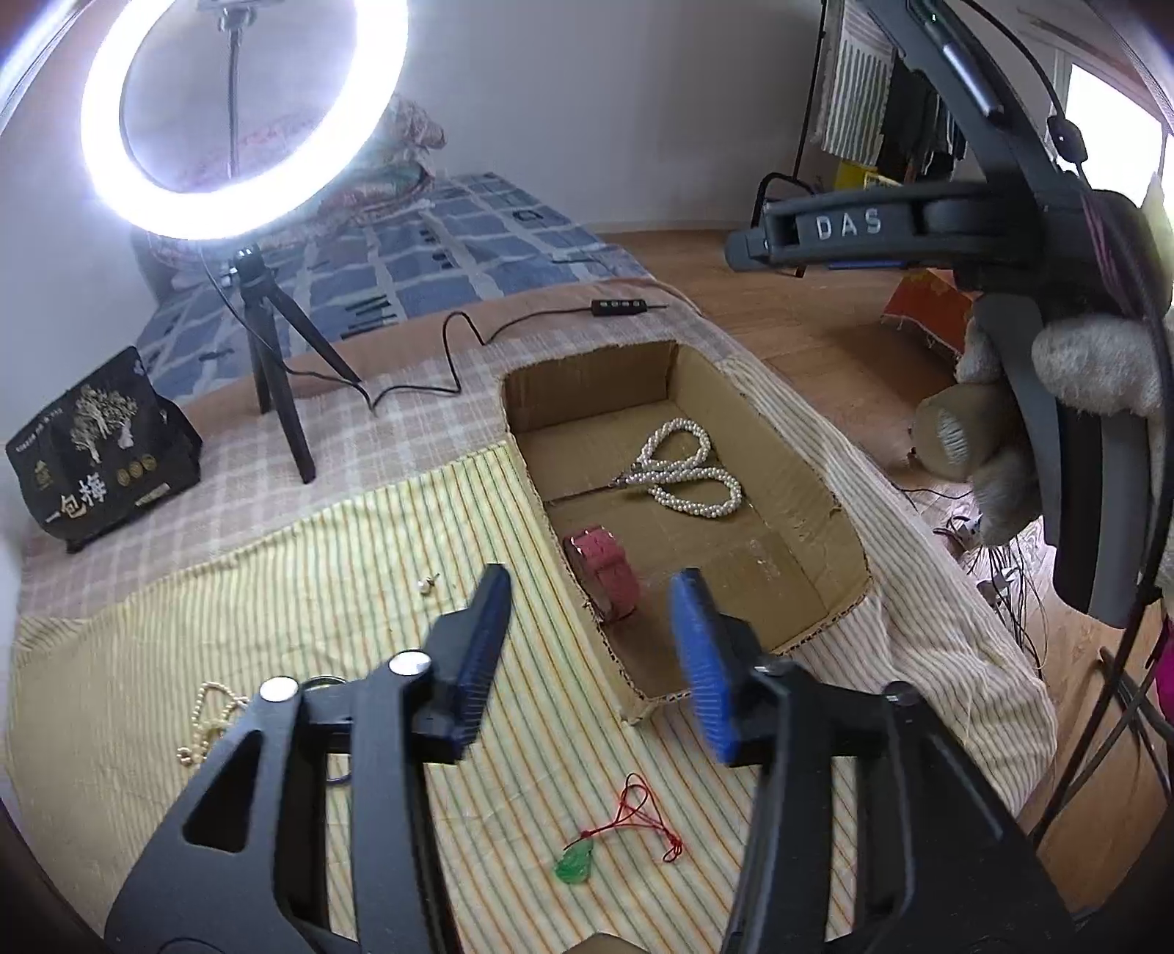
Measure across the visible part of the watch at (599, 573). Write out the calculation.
Actual span ≈ 2.8 cm
Edge pixels: (580, 583), (626, 560)
Span in pixels = √((626 - 580)² + (583 - 560)²) = 51 px
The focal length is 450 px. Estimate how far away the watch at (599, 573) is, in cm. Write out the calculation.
Depth = focal length × actual span / span in pixels = 450 × 2.8 / 51 = 24.7 cm
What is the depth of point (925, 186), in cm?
7.1
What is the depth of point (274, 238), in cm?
75.8
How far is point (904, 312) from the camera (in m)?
1.25
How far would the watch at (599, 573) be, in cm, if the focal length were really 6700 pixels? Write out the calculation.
Depth = focal length × actual span / span in pixels = 6700 × 2.8 / 51 = 367.8 cm
